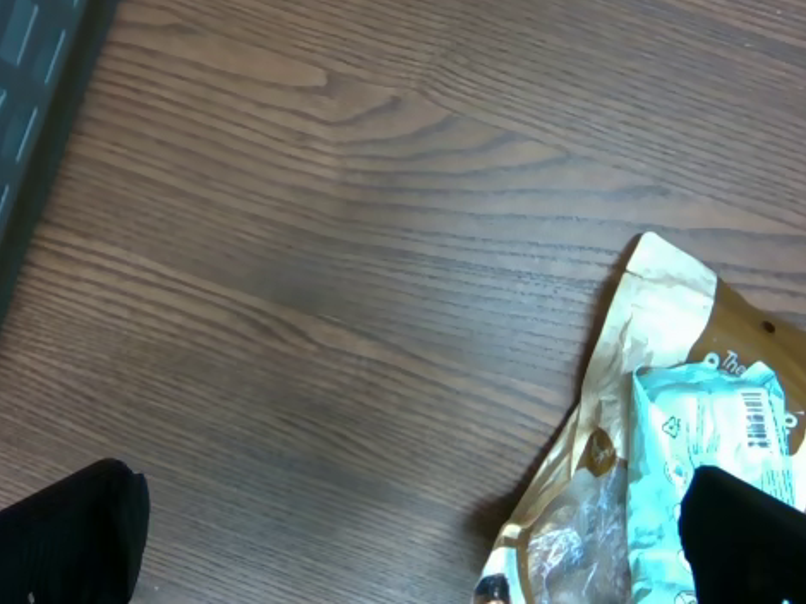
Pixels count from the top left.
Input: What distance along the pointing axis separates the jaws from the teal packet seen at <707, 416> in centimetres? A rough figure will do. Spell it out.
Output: twelve centimetres
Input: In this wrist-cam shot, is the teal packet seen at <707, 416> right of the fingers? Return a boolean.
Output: true
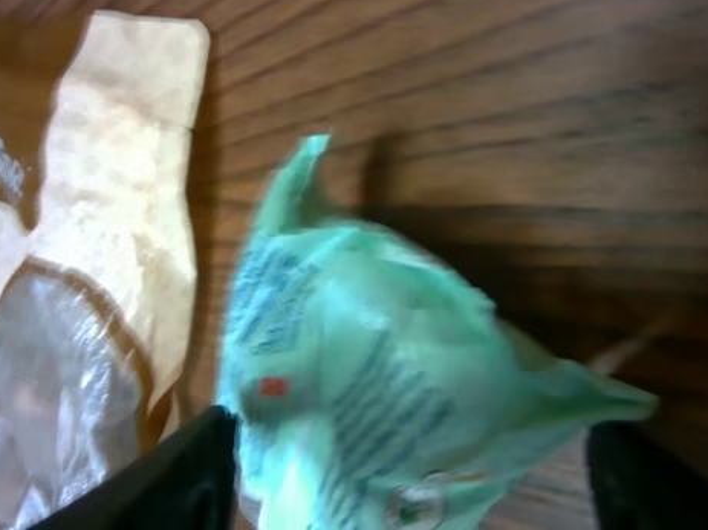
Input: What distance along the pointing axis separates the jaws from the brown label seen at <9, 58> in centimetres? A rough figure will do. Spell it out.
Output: nine centimetres
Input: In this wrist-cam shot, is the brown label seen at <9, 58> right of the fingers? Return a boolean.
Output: false
